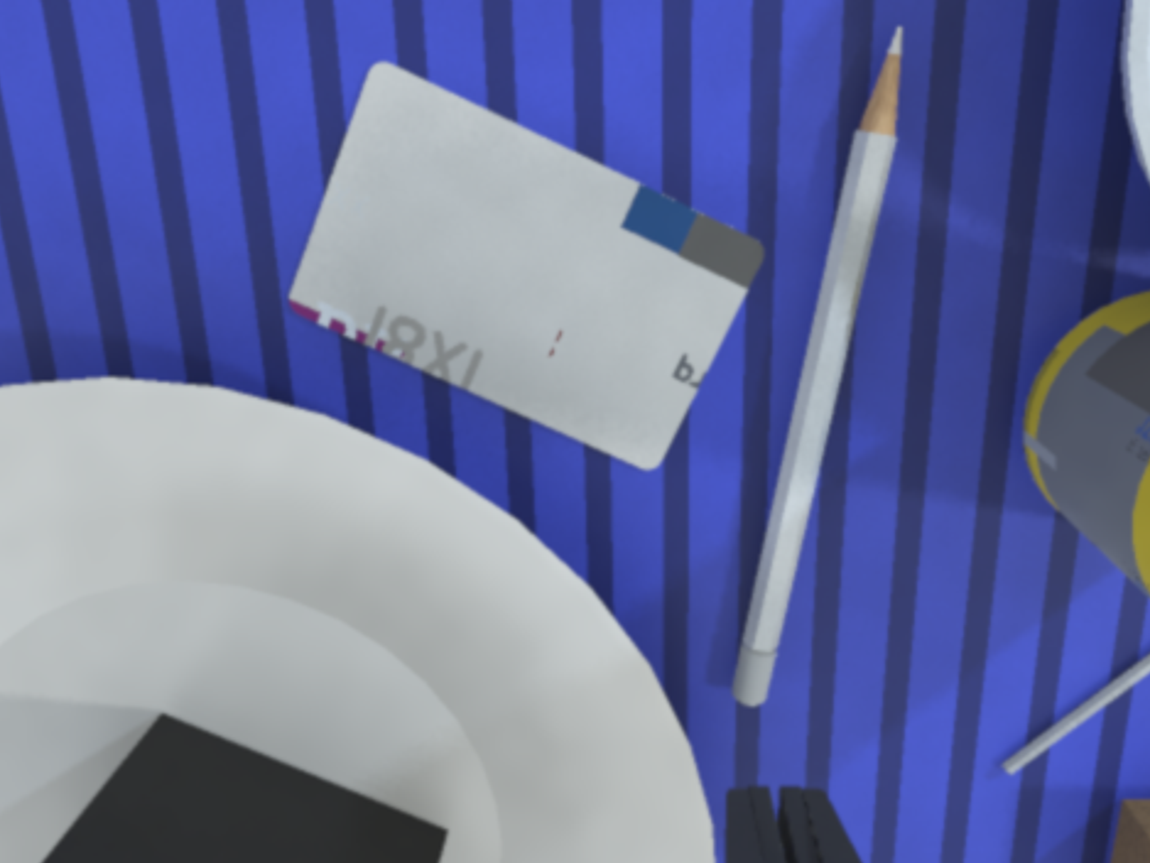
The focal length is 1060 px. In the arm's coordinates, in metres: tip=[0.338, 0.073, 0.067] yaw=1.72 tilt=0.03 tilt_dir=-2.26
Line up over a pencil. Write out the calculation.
Pencil: at (820, 381)
Going straight down, the gripper lands at: (702, 429)
Offset right in the image ~ 0.023 m
Offset up in the image ~ 0.013 m
Image right, in the arm's axes = (cos(yaw), sin(yaw)) = (cos(1.72), sin(1.72)) = (-0.149, 0.989)
Image up, in the arm's axes = (-sin(yaw), cos(yaw)) = (-0.989, -0.149)
Move = offset right * image right + offset up * image up = 0.023 * (-0.149, 0.989) + 0.013 * (-0.989, -0.149) = (-0.016, 0.021) m
Target = tip + move = (0.338, 0.073) + (-0.016, 0.021) = (0.322, 0.094) m
Distance to move = sqrt((-0.016)**2 + 0.021**2) = 0.026 m
Lined up before moving (within 0.02 m)? 0.026 >= 0.02, so no
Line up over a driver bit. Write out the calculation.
Driver bit: at (1097, 702)
Going straight down, the gripper lands at: (702, 429)
Offset right in the image ~ 0.091 m
Offset up in the image ~ -0.064 m
Image right, in the arm's axes = (cos(yaw), sin(yaw)) = (cos(1.72), sin(1.72)) = (-0.149, 0.989)
Image up, in the arm's axes = (-sin(yaw), cos(yaw)) = (-0.989, -0.149)
Move = offset right * image right + offset up * image up = 0.091 * (-0.149, 0.989) + (-0.064) * (-0.989, -0.149) = (0.050, 0.100) m
Target = tip + move = (0.338, 0.073) + (0.050, 0.100) = (0.388, 0.173) m
Distance to move = sqrt(0.050**2 + 0.100**2) = 0.112 m
Lined up before moving (within 0.02 m)? 0.112 >= 0.02, so no
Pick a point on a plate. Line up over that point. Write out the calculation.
Plate: at (266, 636)
Going straight down, the gripper lands at: (702, 429)
Offset right in the image ~ -0.100 m
Offset up in the image ~ -0.049 m
Image right, in the arm's axes = (cos(yaw), sin(yaw)) = (cos(1.72), sin(1.72)) = (-0.149, 0.989)
Image up, in the arm's axes = (-sin(yaw), cos(yaw)) = (-0.989, -0.149)
Move = offset right * image right + offset up * image up = -0.100 * (-0.149, 0.989) + (-0.049) * (-0.989, -0.149) = (0.063, -0.092) m
Target = tip + move = (0.338, 0.073) + (0.063, -0.092) = (0.401, -0.019) m
Distance to move = sqrt(0.063**2 + (-0.092)**2) = 0.112 m
Lined up before moving (within 0.02 m)? 0.112 >= 0.02, so no
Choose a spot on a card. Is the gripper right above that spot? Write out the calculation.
Card: at (521, 268)
Going straight down, the gripper lands at: (702, 429)
Offset right in the image ~ -0.038 m
Offset up in the image ~ 0.035 m
Image right, in the arm's axes = (cos(yaw), sin(yaw)) = (cos(1.72), sin(1.72)) = (-0.149, 0.989)
Image up, in the arm's axes = (-sin(yaw), cos(yaw)) = (-0.989, -0.149)
Move = offset right * image right + offset up * image up = -0.038 * (-0.149, 0.989) + 0.035 * (-0.989, -0.149) = (-0.029, -0.043) m
Target = tip + move = (0.338, 0.073) + (-0.029, -0.043) = (0.309, 0.030) m
Distance to move = sqrt((-0.029)**2 + (-0.043)**2) = 0.052 m
Lined up (within 0.02 m)? 0.052 >= 0.02, so no
